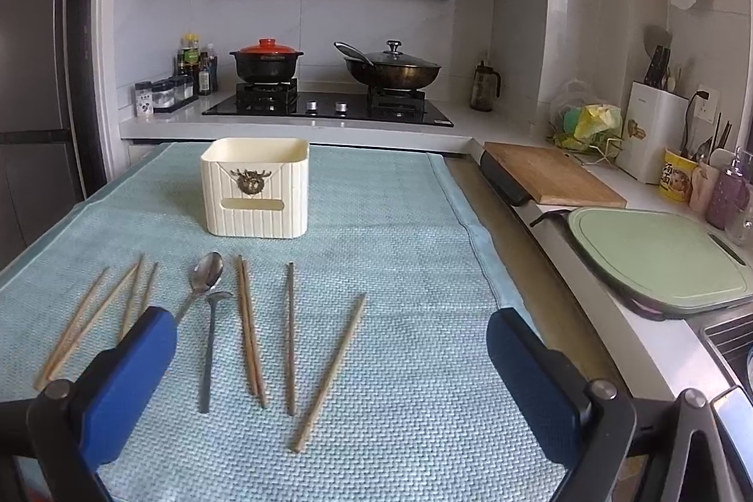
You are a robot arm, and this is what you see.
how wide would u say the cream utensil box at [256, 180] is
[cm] 15.7 centimetres
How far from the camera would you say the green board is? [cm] 43.1 centimetres
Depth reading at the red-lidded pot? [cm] 114.4 centimetres
